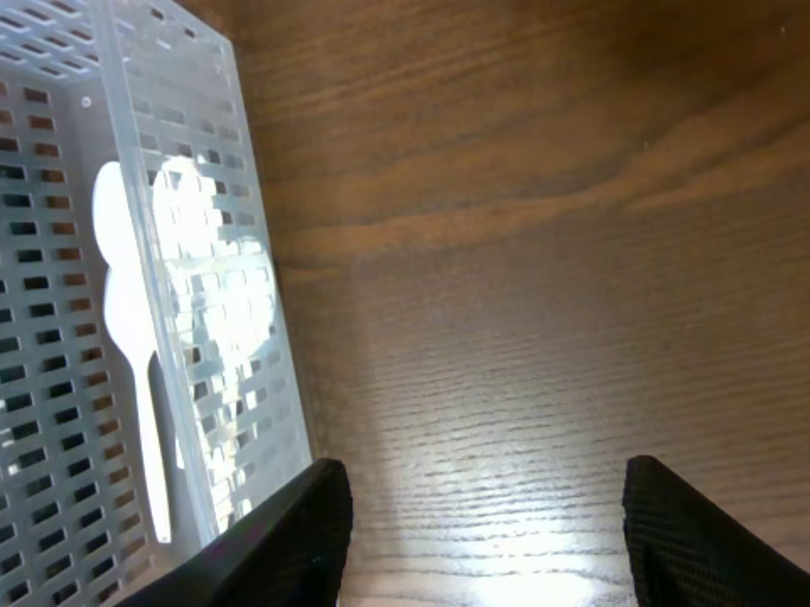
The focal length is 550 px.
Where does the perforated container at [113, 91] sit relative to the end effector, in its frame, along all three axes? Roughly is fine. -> 13 centimetres to the left, 6 centimetres up and 14 centimetres forward.
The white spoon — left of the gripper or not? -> Yes.
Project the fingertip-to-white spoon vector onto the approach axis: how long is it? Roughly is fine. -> 19 centimetres more.
